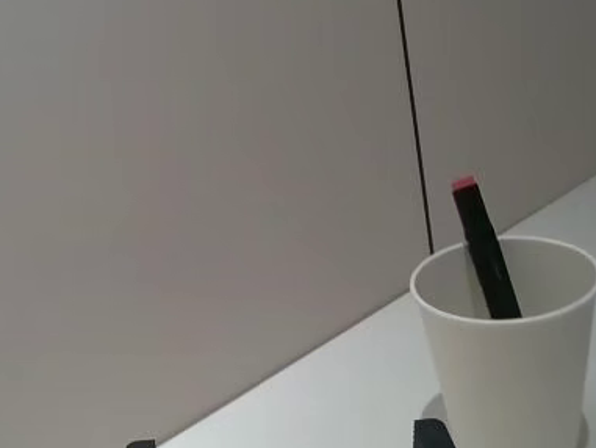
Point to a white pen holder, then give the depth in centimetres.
509,373, 29.1 centimeters
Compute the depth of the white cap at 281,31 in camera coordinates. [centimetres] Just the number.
No white cap in view
